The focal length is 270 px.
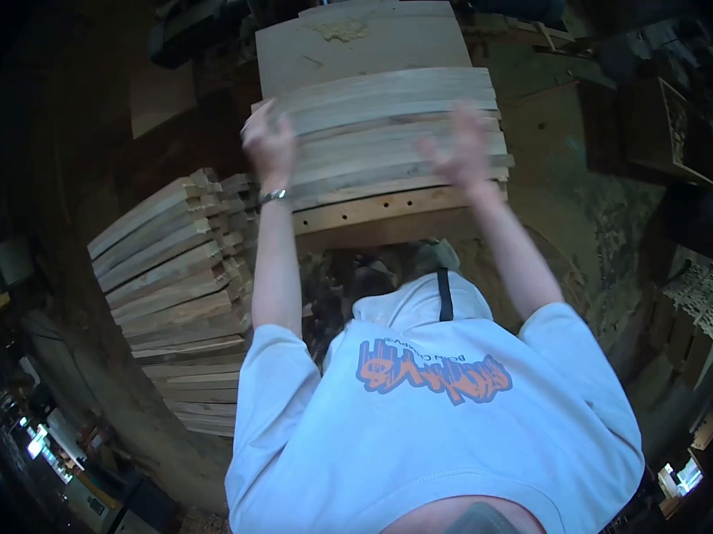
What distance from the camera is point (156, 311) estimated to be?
1.703ft

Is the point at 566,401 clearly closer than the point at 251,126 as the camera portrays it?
Yes

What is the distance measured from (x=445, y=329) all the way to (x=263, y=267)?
0.279 metres

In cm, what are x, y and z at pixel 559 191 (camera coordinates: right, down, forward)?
(109.8, -41.9, 114.6)

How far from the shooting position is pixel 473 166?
367 mm

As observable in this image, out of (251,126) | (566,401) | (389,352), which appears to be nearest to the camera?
(566,401)

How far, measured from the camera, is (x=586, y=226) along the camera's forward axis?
1206 millimetres

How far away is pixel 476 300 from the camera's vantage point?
0.494 meters

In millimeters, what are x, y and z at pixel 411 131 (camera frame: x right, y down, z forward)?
(98, -245, 444)

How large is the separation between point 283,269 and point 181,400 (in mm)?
625

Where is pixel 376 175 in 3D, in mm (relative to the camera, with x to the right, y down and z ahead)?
(34, -165, 472)

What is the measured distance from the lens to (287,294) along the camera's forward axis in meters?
0.375

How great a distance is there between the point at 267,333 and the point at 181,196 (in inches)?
12.73

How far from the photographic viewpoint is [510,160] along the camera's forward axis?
0.443 metres

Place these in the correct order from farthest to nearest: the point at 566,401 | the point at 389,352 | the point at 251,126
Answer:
the point at 251,126 > the point at 389,352 > the point at 566,401

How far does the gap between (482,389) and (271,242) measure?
0.328 meters

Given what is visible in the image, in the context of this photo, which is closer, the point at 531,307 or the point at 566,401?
the point at 566,401

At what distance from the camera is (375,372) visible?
28.2cm

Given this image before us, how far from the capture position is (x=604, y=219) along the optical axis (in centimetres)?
118.9

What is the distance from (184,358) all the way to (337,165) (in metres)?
0.577

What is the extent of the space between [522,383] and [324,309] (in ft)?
2.578

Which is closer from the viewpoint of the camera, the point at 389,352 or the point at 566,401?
the point at 566,401

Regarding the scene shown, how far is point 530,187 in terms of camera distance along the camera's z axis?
3.733 feet
